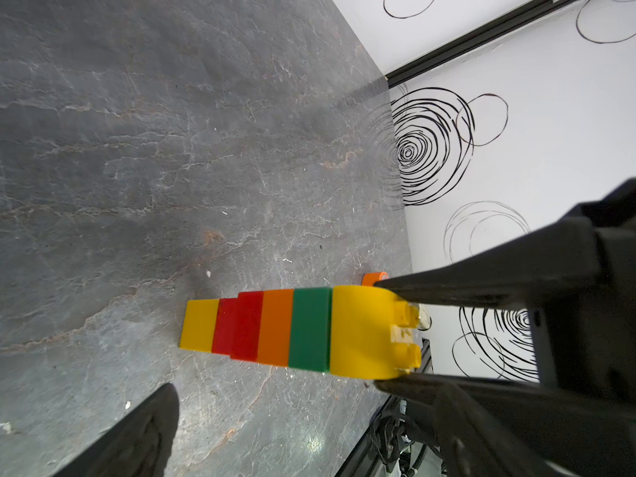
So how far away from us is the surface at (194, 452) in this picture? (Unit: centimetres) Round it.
18 cm

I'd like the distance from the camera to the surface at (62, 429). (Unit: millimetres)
129 mm

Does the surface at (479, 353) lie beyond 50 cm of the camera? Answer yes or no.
Yes

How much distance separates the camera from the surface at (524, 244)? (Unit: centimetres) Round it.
10 cm

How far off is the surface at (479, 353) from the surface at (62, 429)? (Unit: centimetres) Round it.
83 cm

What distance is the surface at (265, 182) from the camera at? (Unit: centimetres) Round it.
28 cm

